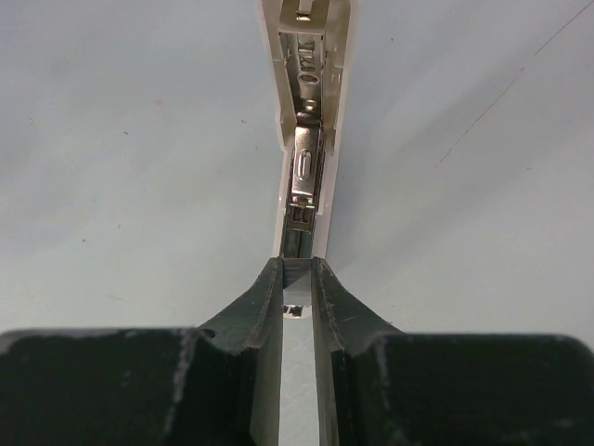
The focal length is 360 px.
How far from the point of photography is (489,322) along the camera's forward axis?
0.681ft

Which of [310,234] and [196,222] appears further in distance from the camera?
[196,222]

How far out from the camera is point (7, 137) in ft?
0.730

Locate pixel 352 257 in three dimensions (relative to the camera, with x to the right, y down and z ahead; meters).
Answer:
(0.029, 0.019, 0.211)

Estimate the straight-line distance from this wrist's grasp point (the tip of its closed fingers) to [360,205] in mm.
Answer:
73

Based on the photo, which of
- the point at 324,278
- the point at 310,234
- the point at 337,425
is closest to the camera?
the point at 337,425

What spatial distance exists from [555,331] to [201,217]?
8.45 inches

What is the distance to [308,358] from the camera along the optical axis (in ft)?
0.722

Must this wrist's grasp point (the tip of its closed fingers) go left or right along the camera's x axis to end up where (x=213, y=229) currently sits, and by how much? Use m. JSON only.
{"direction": "left", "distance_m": 0.051}

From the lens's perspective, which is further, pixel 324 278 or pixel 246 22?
pixel 246 22

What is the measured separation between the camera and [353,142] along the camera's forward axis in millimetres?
203

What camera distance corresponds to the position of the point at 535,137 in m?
0.194

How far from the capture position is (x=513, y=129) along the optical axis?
0.639ft

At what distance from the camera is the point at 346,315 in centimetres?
8.7

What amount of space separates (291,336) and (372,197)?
0.096 m

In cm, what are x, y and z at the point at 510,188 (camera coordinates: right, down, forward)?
(11.5, -2.0, 19.8)

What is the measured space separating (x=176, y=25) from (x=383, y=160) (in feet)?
0.462

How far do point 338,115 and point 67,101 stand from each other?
0.172 m

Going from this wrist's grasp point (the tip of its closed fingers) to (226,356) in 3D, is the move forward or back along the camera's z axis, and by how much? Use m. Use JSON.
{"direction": "back", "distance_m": 0.107}

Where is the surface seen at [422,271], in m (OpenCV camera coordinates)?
(0.070, 0.027, 0.208)

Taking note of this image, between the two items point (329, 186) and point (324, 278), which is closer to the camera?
point (324, 278)

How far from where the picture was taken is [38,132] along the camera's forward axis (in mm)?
220

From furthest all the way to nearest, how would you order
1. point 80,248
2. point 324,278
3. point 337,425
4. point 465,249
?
point 80,248 → point 465,249 → point 324,278 → point 337,425

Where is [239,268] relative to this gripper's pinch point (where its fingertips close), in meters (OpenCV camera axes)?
(-0.035, 0.009, 0.068)

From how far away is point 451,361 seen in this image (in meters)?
0.032

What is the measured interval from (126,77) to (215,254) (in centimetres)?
11.6

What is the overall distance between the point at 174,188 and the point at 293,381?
0.453ft
